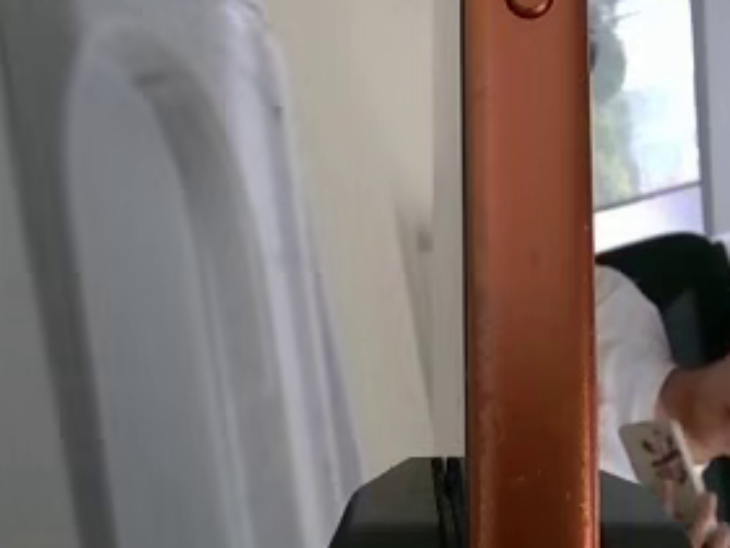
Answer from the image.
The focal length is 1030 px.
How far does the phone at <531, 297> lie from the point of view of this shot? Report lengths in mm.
Maybe 68 millimeters.

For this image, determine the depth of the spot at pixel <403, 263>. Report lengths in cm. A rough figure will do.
That's 35 centimeters.

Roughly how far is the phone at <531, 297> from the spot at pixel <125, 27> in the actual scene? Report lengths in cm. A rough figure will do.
approx 15 centimeters

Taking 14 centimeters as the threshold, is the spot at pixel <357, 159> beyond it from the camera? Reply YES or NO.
YES

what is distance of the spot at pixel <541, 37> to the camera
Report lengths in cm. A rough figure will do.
Looks like 7 centimeters.

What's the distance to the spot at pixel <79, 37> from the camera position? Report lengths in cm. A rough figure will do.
The spot at pixel <79, 37> sits about 18 centimeters away.

